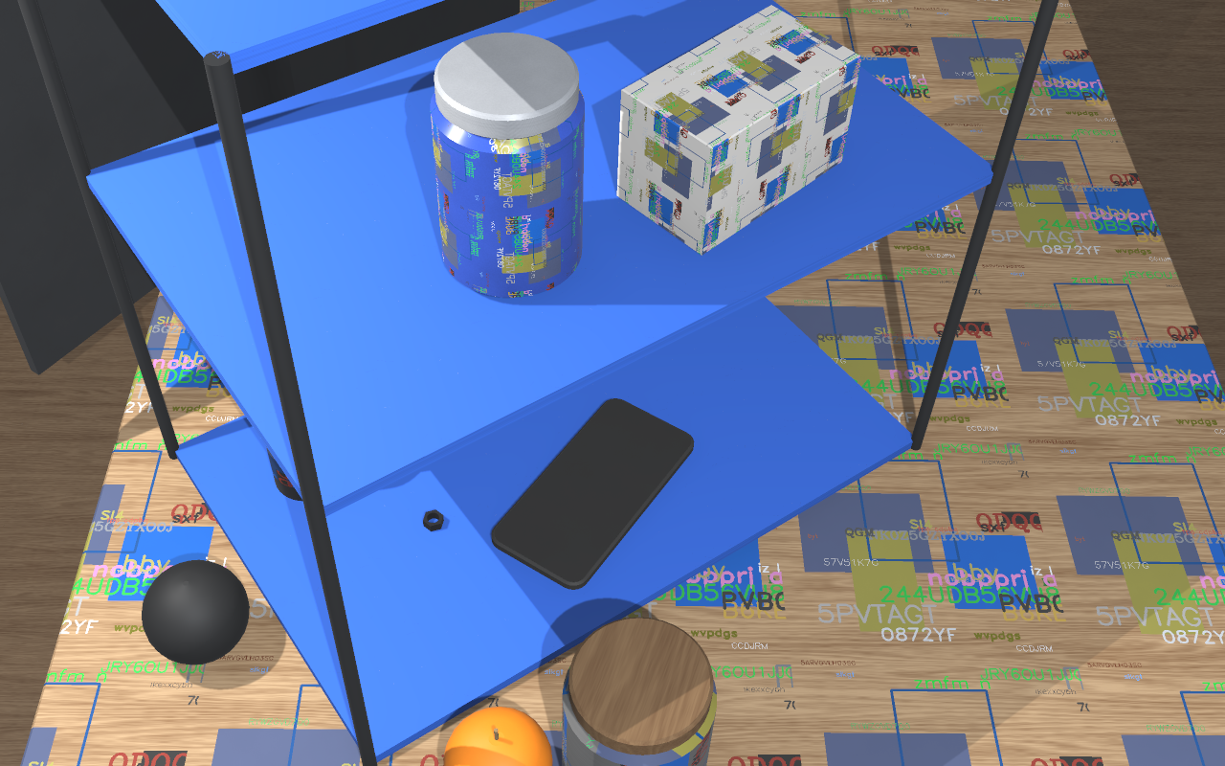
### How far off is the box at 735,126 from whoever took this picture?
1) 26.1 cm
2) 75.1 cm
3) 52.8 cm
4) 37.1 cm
2) 75.1 cm

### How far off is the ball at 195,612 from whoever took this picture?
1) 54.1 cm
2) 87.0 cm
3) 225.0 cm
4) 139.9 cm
2) 87.0 cm

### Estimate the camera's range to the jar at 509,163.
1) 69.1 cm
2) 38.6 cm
1) 69.1 cm

